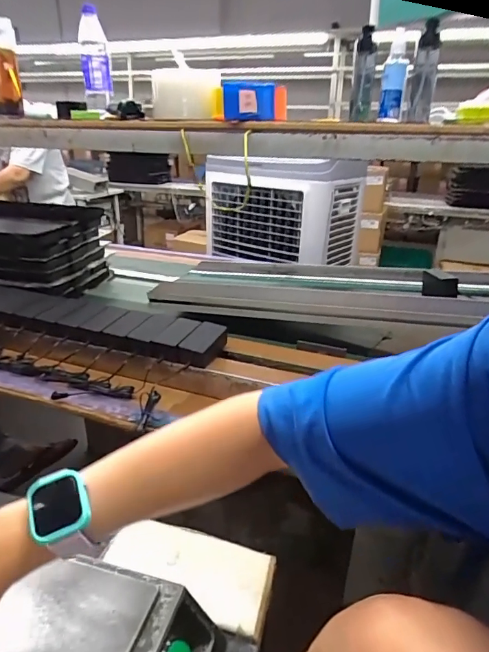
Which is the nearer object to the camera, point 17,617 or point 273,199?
point 17,617

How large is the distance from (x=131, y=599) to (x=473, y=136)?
2.372ft

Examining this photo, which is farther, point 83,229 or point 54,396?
point 83,229

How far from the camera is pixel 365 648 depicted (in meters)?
0.29

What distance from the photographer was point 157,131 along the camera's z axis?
2.604ft

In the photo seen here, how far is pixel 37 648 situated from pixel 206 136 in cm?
73.8

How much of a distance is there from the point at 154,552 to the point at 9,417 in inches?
39.17

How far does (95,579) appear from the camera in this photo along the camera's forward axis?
42.2 cm

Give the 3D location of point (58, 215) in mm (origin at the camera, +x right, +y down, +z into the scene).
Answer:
(-475, -281, 1102)

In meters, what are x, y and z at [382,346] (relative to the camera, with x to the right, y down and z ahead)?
(0.308, 0.047, 0.961)

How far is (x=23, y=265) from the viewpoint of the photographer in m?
1.02

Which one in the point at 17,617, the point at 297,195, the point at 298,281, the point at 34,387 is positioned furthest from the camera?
the point at 297,195

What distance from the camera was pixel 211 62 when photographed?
2223 millimetres

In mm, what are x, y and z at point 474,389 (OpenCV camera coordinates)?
(154, 43, 289)

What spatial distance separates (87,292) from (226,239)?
0.70 meters

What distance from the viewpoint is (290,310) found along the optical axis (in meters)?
0.88

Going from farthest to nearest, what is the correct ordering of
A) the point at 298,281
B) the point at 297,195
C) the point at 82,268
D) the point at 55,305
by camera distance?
the point at 297,195 → the point at 82,268 → the point at 298,281 → the point at 55,305

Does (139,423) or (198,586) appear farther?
(139,423)

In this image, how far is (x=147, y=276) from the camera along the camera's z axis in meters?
1.33

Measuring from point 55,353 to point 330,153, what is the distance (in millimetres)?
616

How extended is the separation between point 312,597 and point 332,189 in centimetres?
114.7

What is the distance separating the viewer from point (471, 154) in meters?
0.65

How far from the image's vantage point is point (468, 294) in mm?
880
